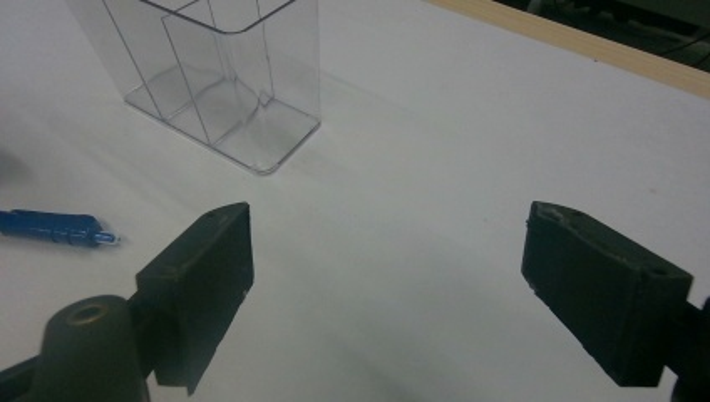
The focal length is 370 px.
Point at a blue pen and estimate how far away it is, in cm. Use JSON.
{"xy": [61, 228], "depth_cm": 17.4}
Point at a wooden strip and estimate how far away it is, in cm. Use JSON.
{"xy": [679, 76], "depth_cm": 32.3}
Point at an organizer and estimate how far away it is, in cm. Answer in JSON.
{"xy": [210, 61], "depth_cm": 15.8}
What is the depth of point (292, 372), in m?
0.15
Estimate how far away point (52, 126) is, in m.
0.23
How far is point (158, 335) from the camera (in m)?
0.06
